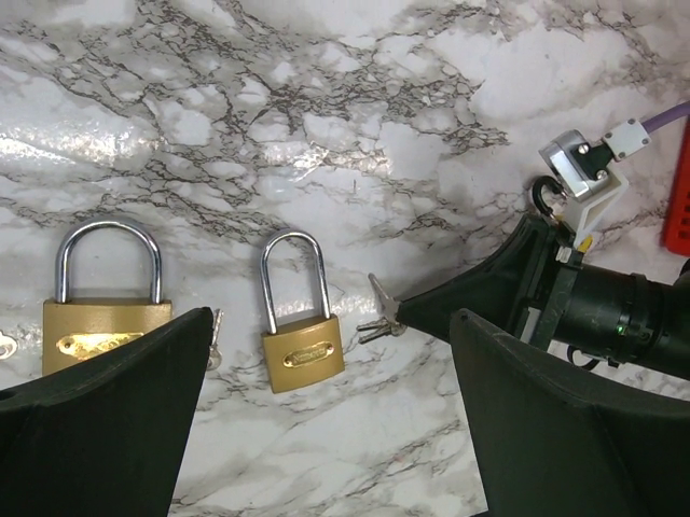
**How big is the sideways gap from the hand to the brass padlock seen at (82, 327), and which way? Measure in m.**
0.144 m left

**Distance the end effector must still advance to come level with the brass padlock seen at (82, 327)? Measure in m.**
0.043 m

